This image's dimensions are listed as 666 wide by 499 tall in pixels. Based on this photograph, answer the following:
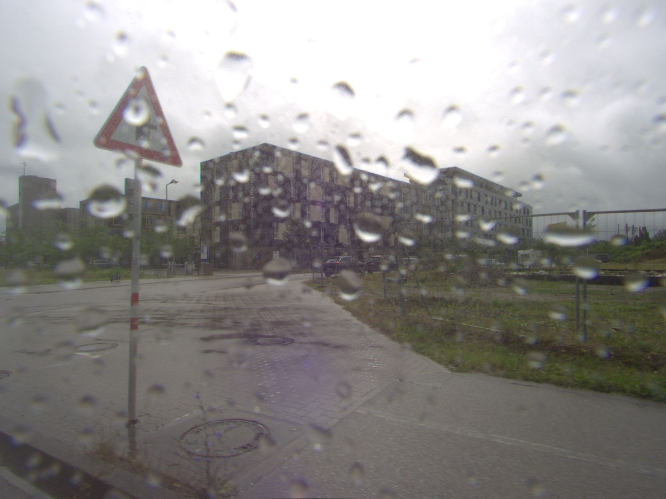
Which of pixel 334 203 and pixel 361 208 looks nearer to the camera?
pixel 334 203

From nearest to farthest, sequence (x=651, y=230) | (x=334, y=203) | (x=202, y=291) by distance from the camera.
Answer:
(x=651, y=230)
(x=202, y=291)
(x=334, y=203)

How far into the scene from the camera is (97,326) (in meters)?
8.14

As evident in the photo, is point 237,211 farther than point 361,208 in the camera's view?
No

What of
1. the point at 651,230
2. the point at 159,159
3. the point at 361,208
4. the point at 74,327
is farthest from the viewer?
the point at 361,208

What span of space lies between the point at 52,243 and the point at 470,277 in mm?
43836

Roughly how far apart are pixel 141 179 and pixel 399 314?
562cm

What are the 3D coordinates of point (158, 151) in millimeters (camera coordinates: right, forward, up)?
(-1503, 3460, 812)

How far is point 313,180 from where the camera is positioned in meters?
61.4

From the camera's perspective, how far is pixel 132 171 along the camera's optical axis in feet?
11.3

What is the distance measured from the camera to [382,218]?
248ft

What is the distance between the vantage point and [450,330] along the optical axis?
254 inches

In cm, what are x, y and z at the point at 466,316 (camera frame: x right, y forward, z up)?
(327, 1020, -158)

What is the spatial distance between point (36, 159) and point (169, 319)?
7.27m

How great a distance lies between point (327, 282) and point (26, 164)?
20.2m

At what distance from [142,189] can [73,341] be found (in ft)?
14.8

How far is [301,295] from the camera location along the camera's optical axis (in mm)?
15523

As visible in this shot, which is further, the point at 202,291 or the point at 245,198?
the point at 245,198

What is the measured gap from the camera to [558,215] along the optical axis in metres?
6.04

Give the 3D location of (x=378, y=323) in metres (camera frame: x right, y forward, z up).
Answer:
(0.90, 8.10, -1.41)

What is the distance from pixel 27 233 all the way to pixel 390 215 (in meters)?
59.2

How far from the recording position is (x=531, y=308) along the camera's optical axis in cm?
1185

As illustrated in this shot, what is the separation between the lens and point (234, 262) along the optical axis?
58019mm
